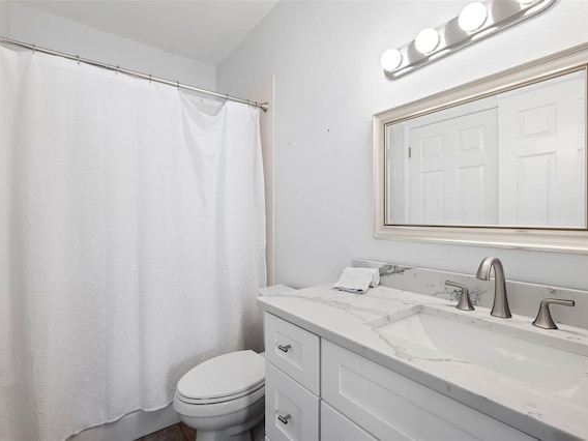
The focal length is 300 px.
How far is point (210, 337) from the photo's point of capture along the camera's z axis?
1.77 meters

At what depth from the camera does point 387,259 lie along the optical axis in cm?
128

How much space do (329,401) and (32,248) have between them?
4.59 feet

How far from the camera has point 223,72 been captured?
2.57 meters

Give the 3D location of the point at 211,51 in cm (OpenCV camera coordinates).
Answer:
(-67, -137, 242)

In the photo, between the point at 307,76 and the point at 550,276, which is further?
the point at 307,76

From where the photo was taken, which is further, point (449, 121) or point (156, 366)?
point (156, 366)

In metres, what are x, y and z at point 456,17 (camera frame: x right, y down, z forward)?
(0.56, -0.71, 1.03)

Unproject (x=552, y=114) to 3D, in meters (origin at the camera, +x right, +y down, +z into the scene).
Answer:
(0.74, -0.30, 0.84)

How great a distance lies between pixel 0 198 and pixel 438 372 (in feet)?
5.62

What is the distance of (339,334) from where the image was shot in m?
0.77

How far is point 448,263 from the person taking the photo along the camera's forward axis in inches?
42.4

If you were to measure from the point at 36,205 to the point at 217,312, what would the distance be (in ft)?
3.41

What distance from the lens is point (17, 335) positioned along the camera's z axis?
52.1 inches

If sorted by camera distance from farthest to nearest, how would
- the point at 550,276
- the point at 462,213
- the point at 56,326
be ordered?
the point at 56,326 → the point at 462,213 → the point at 550,276

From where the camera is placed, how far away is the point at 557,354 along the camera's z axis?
2.32ft

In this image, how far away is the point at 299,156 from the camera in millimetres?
1744

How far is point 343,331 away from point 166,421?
4.97 feet

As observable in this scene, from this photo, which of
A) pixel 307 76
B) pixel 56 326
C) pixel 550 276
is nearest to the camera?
pixel 550 276

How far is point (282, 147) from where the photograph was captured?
190 centimetres

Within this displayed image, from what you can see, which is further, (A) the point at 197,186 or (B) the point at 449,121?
(A) the point at 197,186

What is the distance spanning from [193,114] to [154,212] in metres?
0.62

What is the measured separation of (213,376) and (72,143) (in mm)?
1277
